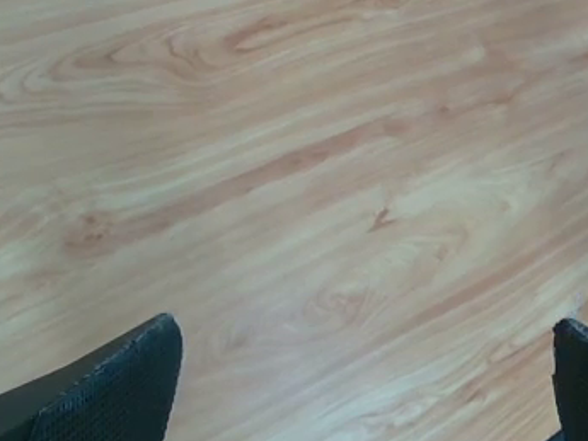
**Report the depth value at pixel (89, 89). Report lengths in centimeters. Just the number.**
44.1

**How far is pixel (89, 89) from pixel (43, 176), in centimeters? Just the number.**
6.5

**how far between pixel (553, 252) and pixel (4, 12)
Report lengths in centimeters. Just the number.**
42.5

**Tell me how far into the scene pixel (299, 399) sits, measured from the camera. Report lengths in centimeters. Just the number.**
42.8

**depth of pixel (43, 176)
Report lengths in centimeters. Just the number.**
41.8

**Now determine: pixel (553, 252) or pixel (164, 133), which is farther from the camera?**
pixel (553, 252)

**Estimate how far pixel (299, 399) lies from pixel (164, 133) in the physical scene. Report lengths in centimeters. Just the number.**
19.3

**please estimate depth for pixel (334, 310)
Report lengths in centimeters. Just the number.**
45.1

